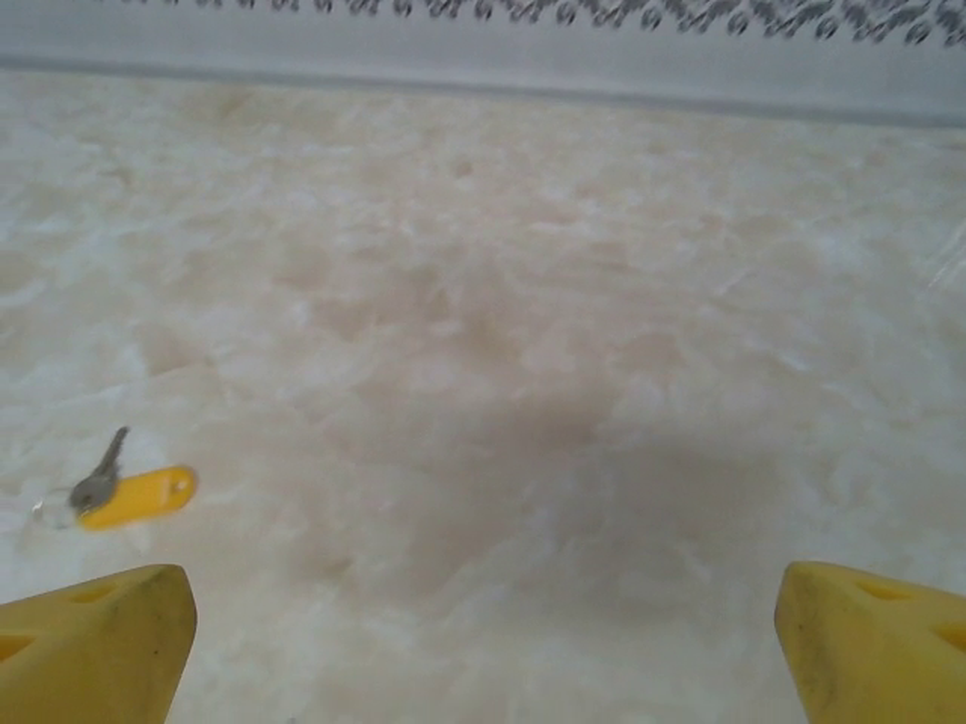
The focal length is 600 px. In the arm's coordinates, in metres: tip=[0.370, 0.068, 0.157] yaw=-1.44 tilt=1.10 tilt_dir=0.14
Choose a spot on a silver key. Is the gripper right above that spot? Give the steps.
Silver key: pixel (92, 493)
Going straight down, the gripper lands at: (494, 715)
Offset right in the image ~ -0.174 m
Offset up in the image ~ 0.085 m
Image right, in the arm's axes = (cos(yaw), sin(yaw)) = (cos(-1.44), sin(-1.44)) = (0.130, -0.991)
Image up, in the arm's axes = (-sin(yaw), cos(yaw)) = (0.991, 0.130)
Move = offset right * image right + offset up * image up = -0.174 * (0.130, -0.991) + 0.085 * (0.991, 0.130) = (0.062, 0.183) m
New position = tip + move = (0.370, 0.068) + (0.062, 0.183) = (0.432, 0.251) m
Length of the move = sqrt(0.062**2 + 0.183**2) = 0.193 m
Lined up (within 0.02 m)? 0.193 >= 0.02, so no
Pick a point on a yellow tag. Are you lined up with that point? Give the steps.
Yellow tag: pixel (162, 490)
Going straight down, the gripper lands at: (494, 715)
Offset right in the image ~ -0.144 m
Offset up in the image ~ 0.087 m
Image right, in the arm's axes = (cos(yaw), sin(yaw)) = (cos(-1.44), sin(-1.44)) = (0.130, -0.991)
Image up, in the arm's axes = (-sin(yaw), cos(yaw)) = (0.991, 0.130)
Move = offset right * image right + offset up * image up = -0.144 * (0.130, -0.991) + 0.087 * (0.991, 0.130) = (0.067, 0.154) m
New position = tip + move = (0.370, 0.068) + (0.067, 0.154) = (0.437, 0.222) m
Length of the move = sqrt(0.067**2 + 0.154**2) = 0.168 m
Lined up (within 0.02 m)? 0.168 >= 0.02, so no
